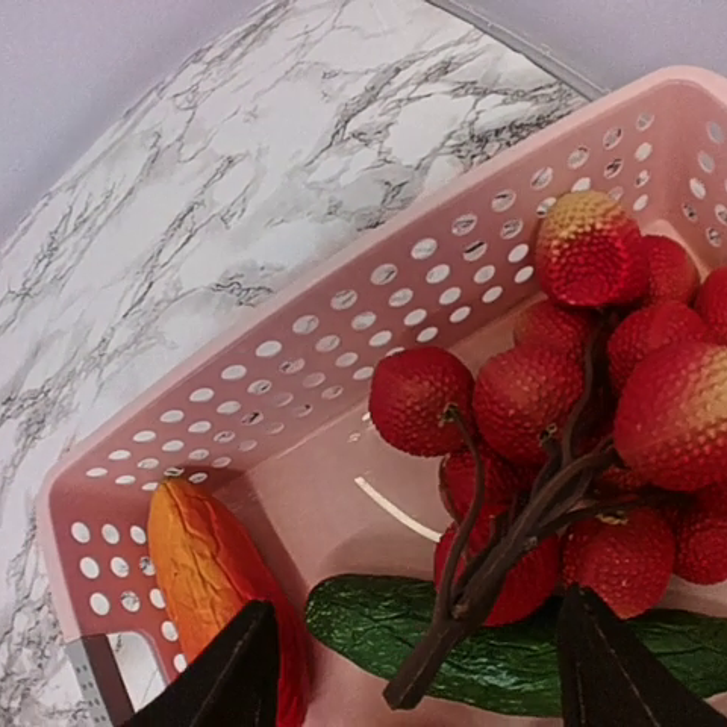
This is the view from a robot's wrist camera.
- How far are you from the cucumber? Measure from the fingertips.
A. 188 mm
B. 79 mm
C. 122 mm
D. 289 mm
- B
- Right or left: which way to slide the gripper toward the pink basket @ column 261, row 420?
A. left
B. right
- A
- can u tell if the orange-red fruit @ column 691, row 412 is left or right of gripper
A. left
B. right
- B
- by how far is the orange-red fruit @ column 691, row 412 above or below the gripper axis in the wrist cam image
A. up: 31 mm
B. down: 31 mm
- A
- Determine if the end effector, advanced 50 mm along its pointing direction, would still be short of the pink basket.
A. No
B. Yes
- B
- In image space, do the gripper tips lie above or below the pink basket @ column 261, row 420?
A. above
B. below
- B
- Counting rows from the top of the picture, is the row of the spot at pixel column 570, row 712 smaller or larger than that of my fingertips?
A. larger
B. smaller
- A
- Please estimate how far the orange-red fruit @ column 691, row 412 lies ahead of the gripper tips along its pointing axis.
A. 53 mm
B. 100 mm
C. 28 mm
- C
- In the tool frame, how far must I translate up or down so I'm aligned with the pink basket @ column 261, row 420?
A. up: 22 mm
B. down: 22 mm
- B
